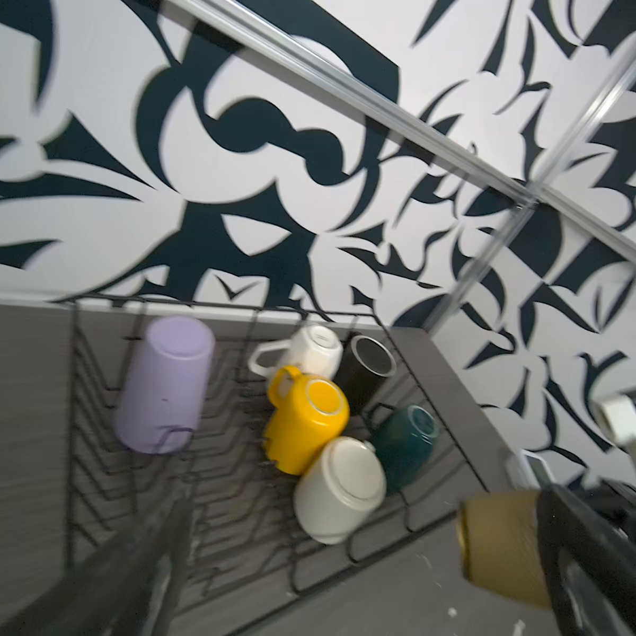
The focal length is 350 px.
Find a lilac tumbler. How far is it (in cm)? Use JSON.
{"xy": [169, 372], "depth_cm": 34.3}
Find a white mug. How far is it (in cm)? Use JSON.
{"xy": [342, 486], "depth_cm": 38.5}
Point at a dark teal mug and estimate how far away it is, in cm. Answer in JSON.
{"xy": [402, 440], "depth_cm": 46.7}
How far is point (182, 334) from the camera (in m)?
0.36
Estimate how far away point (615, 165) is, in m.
0.76
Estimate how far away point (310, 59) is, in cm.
45.2
